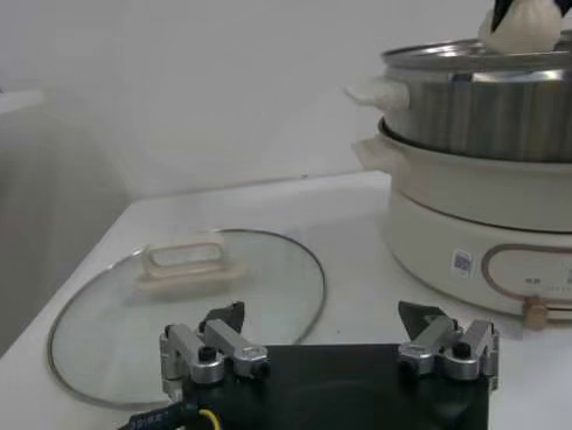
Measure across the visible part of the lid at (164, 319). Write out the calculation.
Physical span ≈ 28.4 cm
Edges: (51, 371), (311, 254)
Apparent span = √((311 − 51)² + (371 − 254)²) = 285 px
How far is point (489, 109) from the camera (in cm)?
26.9
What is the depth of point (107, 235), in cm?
58.5
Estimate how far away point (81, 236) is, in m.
0.737
